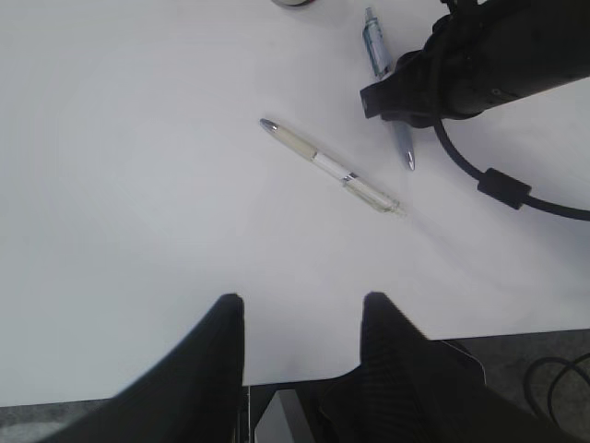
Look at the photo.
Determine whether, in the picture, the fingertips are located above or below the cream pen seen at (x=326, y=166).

below

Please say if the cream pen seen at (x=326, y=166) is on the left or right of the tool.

right

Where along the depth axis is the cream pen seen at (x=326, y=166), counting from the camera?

15 inches

